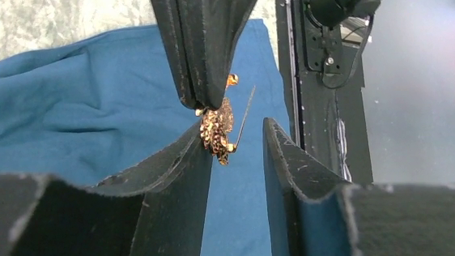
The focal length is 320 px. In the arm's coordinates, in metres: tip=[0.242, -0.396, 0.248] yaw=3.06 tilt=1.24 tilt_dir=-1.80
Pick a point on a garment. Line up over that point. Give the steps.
Garment: at (83, 108)
Going straight down, the gripper lands at: (162, 161)
Offset right in the picture ~ -0.084 m
Offset up in the picture ~ 0.044 m
Picture right, in the arm's axes = (cos(yaw), sin(yaw)) = (cos(3.06), sin(3.06)) = (-0.997, 0.082)
Picture up, in the arm's axes = (-sin(yaw), cos(yaw)) = (-0.082, -0.997)
Move = offset right * picture right + offset up * picture up = -0.084 * (-0.997, 0.082) + 0.044 * (-0.082, -0.997) = (0.080, -0.051) m
New position = tip + move = (0.242, -0.396) + (0.080, -0.051) = (0.322, -0.447) m
Length of the move = sqrt(0.080**2 + (-0.051)**2) = 0.095 m
Lined up already (within 0.02 m)? 0.095 >= 0.02, so no
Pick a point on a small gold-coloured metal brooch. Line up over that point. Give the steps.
Small gold-coloured metal brooch: at (216, 125)
Going straight down, the gripper lands at: (162, 161)
Offset right in the picture ~ -0.017 m (as if seen from straight overhead; perspective puts the point's pixel right of the landing spot)
Offset up in the picture ~ -0.006 m (as if seen from straight overhead; perspective puts the point's pixel above the landing spot)
Picture right, in the arm's axes = (cos(yaw), sin(yaw)) = (cos(3.06), sin(3.06)) = (-0.997, 0.082)
Picture up, in the arm's axes = (-sin(yaw), cos(yaw)) = (-0.082, -0.997)
Move = offset right * picture right + offset up * picture up = -0.017 * (-0.997, 0.082) + (-0.006) * (-0.082, -0.997) = (0.017, 0.005) m
New position = tip + move = (0.242, -0.396) + (0.017, 0.005) = (0.259, -0.391) m
Length of the move = sqrt(0.017**2 + 0.005**2) = 0.018 m
Lined up already (within 0.02 m)? 0.018 < 0.02, so yes
